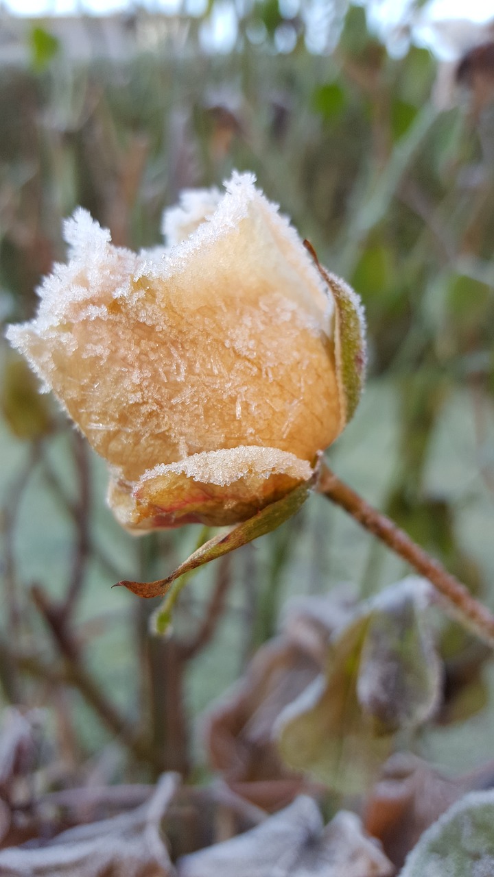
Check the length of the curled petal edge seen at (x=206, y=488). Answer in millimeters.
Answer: Somewhere around 25 mm.
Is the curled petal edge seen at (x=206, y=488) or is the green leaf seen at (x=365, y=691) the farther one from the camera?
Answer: The green leaf is farther.
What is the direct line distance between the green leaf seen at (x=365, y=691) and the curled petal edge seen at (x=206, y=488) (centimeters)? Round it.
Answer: Approximately 6 cm.
